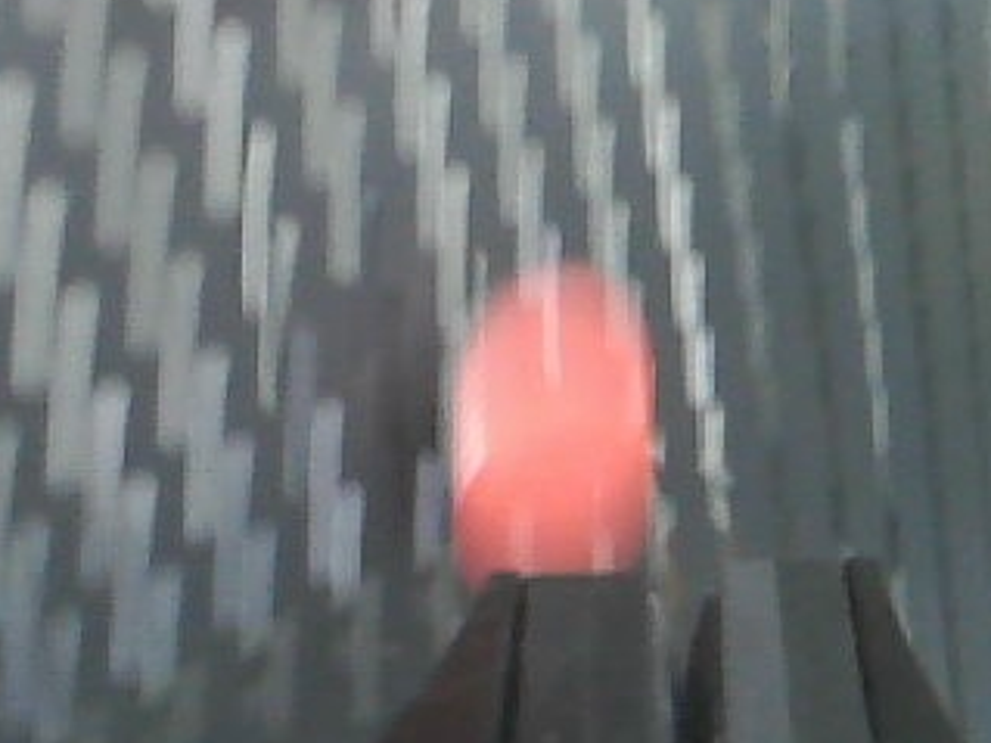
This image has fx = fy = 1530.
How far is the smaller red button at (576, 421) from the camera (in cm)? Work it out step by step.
True span ≈ 3.4 cm
Opposite edges: (450, 427), (652, 419)
Span in pixels = √((652 − 450)² + (427 − 419)²) = 202 px
Distance from the camera = focal length × true span / span in pixels = 1530 × 3.4 / 202 = 25.8 cm
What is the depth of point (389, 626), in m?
0.263
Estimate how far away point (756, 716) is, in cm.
9.3
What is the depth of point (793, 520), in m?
0.322
